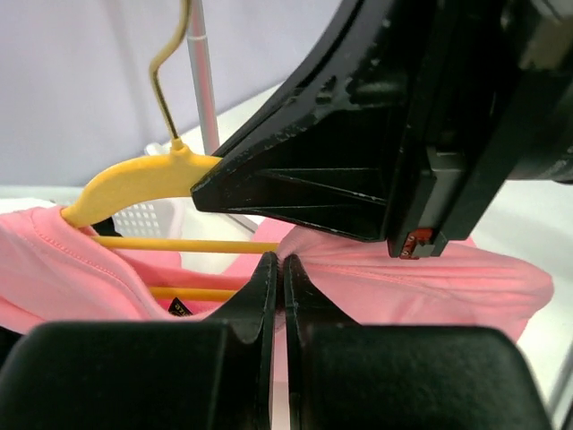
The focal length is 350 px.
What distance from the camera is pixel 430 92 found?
82mm

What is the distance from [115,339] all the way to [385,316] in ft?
0.512

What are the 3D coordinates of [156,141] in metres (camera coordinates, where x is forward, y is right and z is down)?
(0.678, -0.257, -0.150)

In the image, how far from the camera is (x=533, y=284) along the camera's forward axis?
176mm

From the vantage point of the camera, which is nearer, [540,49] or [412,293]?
[540,49]

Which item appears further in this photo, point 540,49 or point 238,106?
point 238,106

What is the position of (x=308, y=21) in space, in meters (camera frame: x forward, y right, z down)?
(0.799, 0.047, -0.454)

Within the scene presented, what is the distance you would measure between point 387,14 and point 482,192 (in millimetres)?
54

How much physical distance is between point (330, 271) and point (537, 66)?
110mm

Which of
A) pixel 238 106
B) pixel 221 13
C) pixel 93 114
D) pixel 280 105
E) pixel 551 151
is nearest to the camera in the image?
pixel 551 151

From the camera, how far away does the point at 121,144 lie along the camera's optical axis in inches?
24.72

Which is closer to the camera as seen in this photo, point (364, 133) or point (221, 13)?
point (364, 133)

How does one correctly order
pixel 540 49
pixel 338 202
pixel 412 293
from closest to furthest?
pixel 540 49
pixel 338 202
pixel 412 293

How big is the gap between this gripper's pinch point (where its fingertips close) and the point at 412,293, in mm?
64

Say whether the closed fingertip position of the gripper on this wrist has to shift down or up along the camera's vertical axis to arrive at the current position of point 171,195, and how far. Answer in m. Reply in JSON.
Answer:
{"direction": "up", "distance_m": 0.029}

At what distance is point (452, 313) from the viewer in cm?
17.4

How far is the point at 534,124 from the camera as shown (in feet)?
0.247

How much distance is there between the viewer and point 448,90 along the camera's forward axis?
0.268ft

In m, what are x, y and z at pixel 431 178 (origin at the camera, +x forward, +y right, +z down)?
(0.096, 0.040, -0.011)

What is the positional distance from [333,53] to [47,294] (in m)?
0.201

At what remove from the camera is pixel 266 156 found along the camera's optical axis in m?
0.127

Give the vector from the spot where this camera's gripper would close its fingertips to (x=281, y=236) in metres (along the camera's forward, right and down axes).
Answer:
(0.350, -0.007, 0.007)

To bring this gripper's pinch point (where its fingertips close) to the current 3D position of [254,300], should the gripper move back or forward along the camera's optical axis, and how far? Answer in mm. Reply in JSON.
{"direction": "back", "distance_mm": 56}

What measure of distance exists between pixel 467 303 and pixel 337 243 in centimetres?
7.6

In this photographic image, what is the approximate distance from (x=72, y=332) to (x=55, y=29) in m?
0.589

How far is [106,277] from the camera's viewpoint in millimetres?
183

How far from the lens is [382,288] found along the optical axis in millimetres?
162
